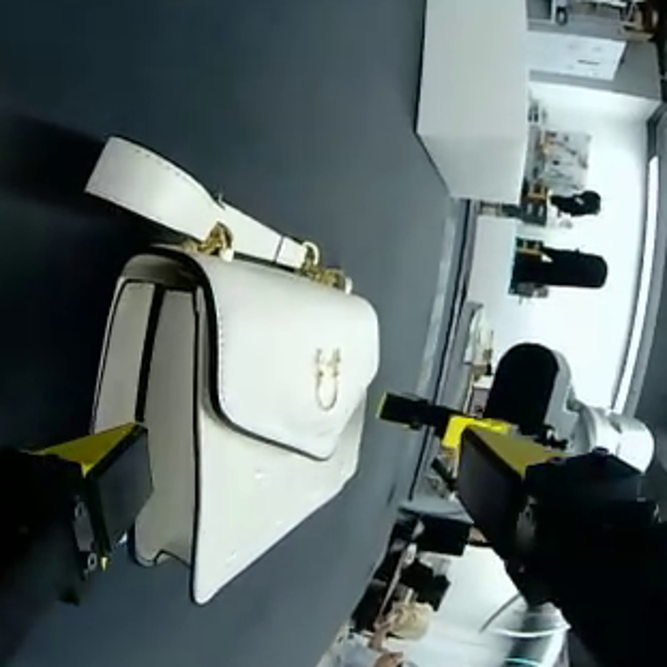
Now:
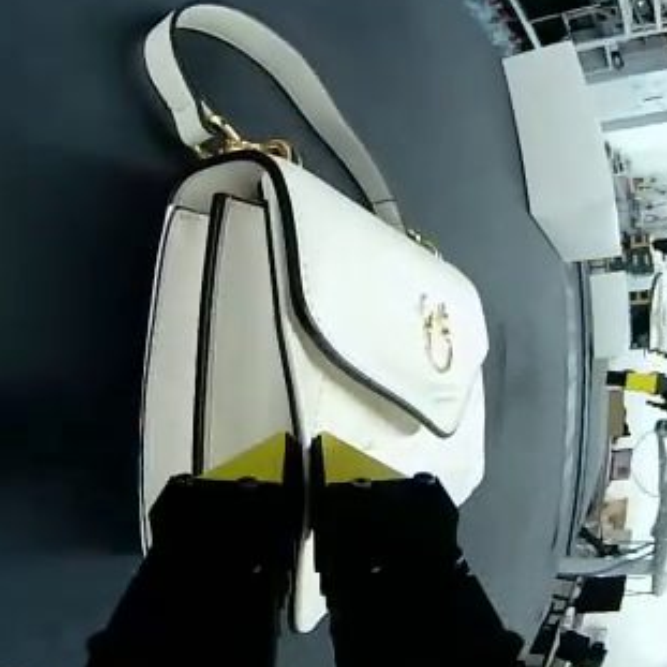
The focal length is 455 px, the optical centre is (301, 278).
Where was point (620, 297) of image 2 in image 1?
[507, 242]
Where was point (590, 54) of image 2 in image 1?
[535, 2]
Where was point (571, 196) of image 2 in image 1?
[473, 123]
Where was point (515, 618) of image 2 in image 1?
[337, 587]
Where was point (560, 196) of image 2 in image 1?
[459, 120]
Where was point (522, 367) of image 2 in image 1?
hidden
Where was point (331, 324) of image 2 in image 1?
moved
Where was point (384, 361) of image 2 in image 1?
moved
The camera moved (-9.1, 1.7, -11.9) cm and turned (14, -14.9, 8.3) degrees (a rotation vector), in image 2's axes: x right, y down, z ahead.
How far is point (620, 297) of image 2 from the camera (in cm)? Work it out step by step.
Same point in image 1: (507, 242)
Lens distortion: too large to triangulate
Depth by eye ≈ 148.7 cm
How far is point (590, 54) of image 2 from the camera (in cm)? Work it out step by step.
Same point in image 1: (535, 2)
Lens distortion: too large to triangulate
Depth by eye ≈ 358.3 cm
